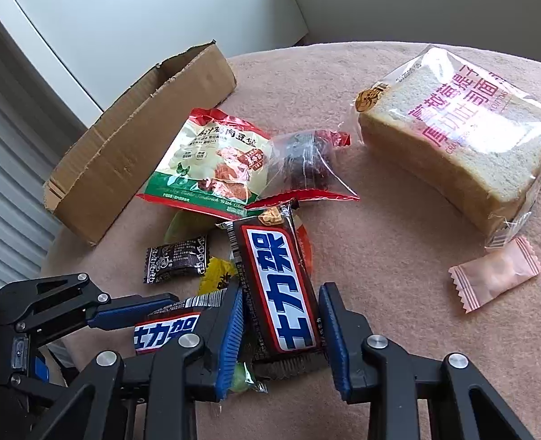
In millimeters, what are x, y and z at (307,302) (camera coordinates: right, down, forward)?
(15, 34, 108)

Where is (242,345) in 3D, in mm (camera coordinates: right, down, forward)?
(-12, 54, 111)

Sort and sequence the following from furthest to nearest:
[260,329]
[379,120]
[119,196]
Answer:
[119,196], [379,120], [260,329]

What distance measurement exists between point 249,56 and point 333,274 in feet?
1.175

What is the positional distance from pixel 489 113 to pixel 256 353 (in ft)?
0.527

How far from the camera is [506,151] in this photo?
90mm

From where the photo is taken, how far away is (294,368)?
10.4 cm

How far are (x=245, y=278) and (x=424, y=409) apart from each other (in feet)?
0.304

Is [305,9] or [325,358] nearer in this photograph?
[325,358]

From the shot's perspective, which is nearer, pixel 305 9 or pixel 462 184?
pixel 462 184

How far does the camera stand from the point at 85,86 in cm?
33.4

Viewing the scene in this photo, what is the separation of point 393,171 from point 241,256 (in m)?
0.101

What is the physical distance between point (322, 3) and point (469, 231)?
2.522 ft

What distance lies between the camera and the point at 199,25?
1.479 feet

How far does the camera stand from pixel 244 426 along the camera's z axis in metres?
0.102

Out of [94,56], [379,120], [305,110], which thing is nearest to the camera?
[379,120]

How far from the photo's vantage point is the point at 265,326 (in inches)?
4.03

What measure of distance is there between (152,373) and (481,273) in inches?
5.11

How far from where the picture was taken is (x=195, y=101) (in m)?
0.270

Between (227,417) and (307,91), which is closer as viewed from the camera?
(227,417)

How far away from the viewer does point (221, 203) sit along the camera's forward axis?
0.167m

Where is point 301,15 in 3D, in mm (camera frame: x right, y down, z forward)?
(88, -605, 655)

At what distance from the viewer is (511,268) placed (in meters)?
0.087
